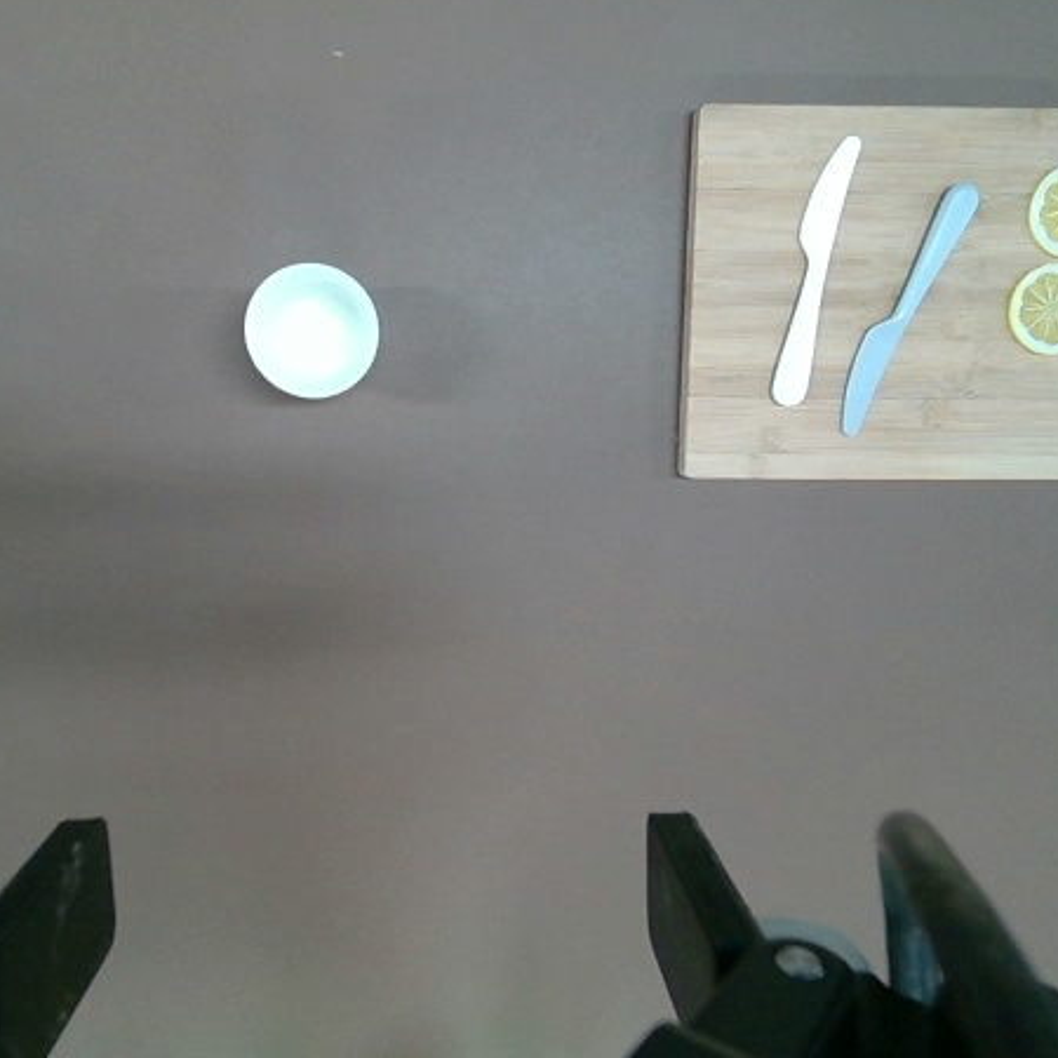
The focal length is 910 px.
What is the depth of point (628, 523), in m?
0.619
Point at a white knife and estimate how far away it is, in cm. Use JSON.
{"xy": [826, 201], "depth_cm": 57.5}
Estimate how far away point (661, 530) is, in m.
0.620
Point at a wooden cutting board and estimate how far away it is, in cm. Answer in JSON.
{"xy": [974, 405], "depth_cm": 60.2}
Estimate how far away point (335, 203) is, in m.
0.586
